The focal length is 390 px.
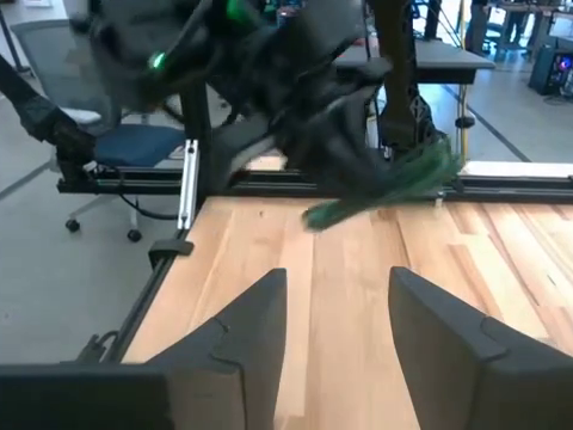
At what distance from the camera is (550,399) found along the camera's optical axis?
4.6 cm

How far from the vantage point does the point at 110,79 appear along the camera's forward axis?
0.268 m

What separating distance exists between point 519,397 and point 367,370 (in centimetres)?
36.8

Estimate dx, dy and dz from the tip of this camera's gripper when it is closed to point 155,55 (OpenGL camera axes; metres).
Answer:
(-0.099, 0.121, -0.143)

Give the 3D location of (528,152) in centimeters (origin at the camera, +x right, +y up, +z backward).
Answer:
(196.1, 50.7, -302.8)

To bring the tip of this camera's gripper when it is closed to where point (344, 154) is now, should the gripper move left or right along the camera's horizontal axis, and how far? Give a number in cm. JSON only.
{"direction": "right", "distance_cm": 2.6}

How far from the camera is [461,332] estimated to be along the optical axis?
6.7 cm

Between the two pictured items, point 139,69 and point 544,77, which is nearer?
point 139,69

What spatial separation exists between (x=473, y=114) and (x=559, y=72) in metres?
1.381

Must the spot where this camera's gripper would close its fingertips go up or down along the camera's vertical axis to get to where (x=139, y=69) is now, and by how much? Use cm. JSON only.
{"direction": "up", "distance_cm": 11.1}

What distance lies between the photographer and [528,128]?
3471mm

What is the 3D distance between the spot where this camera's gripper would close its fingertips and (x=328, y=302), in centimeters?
38.0

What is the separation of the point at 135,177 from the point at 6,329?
4.159ft

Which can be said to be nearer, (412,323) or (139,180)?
(412,323)

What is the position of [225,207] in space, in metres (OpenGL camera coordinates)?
(-0.106, 0.013, -0.681)

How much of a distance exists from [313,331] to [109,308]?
1458mm

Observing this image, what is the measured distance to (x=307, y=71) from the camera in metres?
0.270

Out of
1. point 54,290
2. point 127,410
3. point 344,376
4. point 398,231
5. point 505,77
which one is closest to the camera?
point 127,410

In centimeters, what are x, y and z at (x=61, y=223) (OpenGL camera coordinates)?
(-125.8, -5.1, -222.5)

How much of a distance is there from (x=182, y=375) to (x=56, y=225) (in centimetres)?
252.3

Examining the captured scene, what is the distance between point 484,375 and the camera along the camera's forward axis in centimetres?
6.0

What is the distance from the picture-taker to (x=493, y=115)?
3.828m

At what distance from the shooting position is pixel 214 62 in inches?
11.47

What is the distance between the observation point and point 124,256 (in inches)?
76.67

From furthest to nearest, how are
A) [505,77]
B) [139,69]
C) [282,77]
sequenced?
[505,77] > [282,77] > [139,69]

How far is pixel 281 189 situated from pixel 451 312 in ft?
2.061
